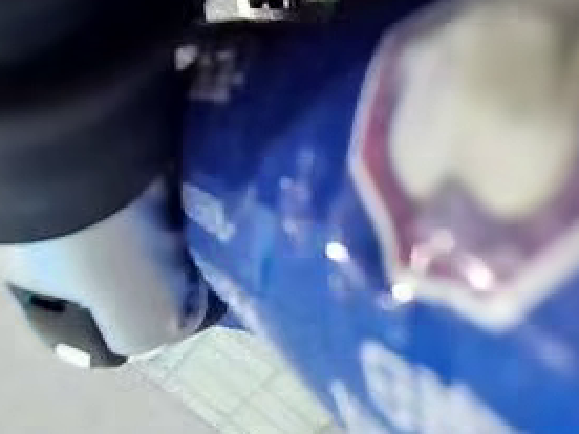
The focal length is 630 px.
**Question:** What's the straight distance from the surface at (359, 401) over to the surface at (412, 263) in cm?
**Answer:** Roughly 2.1 centimeters.

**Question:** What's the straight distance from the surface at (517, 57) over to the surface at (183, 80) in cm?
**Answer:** Roughly 5.0 centimeters.

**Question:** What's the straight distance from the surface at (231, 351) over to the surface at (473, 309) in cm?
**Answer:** Roughly 66.9 centimeters.

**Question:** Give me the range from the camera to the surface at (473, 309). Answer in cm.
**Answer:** Roughly 5.8 centimeters.

